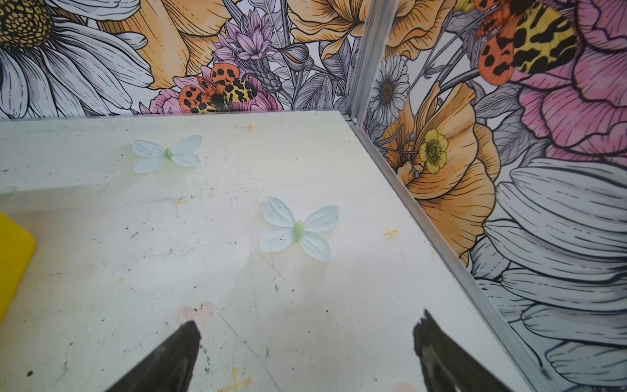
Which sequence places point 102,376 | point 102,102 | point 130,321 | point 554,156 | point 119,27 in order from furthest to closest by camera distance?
point 102,102 > point 119,27 > point 554,156 > point 130,321 > point 102,376

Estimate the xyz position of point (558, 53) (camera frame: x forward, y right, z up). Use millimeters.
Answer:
(209, 239, 137)

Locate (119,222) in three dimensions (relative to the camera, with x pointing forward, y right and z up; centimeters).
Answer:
(25.9, -22.3, -1.8)

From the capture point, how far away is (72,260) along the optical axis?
0.741ft

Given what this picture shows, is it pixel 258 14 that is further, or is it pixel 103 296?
pixel 258 14

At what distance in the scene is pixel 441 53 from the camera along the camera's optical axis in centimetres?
32.3

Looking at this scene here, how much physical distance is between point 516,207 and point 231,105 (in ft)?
1.67

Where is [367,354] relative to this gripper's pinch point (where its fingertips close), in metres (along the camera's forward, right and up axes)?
(0.107, 0.056, -0.077)

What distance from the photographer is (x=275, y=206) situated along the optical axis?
300 mm

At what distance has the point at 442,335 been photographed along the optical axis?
0.08 m

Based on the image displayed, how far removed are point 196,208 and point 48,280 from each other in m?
0.14

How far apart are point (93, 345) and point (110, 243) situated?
0.10m

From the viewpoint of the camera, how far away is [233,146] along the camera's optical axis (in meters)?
0.37

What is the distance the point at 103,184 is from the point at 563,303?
1.839ft

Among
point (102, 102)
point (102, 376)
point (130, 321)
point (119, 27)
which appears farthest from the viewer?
point (102, 102)

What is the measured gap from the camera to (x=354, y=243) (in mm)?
276

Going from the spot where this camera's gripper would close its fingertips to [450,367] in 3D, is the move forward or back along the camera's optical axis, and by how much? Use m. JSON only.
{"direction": "back", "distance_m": 0.025}

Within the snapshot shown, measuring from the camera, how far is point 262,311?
214 millimetres

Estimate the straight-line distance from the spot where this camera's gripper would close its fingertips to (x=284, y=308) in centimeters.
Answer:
13.3

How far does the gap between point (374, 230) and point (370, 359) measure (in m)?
0.14

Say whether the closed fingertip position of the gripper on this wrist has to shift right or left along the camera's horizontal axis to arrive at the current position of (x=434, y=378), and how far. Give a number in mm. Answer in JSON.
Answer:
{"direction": "right", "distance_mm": 48}

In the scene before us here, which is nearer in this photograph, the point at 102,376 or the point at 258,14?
the point at 102,376

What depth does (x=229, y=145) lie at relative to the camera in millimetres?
375

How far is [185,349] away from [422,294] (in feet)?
0.79

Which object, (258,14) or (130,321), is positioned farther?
(258,14)

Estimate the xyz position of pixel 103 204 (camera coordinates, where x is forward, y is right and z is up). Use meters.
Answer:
(0.272, -0.254, 0.002)

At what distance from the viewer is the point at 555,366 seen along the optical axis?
24.1 centimetres
